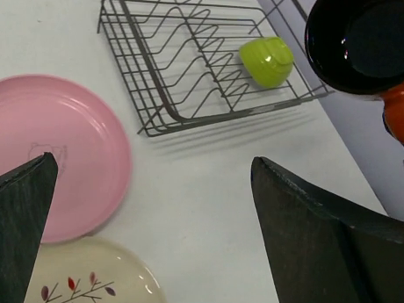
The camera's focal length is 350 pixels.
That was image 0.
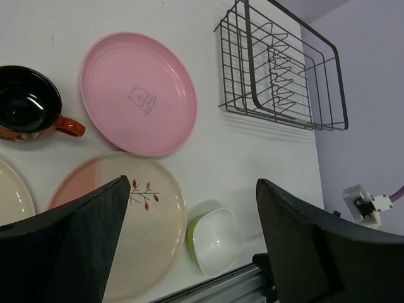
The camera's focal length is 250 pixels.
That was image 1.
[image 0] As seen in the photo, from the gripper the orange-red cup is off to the right.
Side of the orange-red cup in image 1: left.
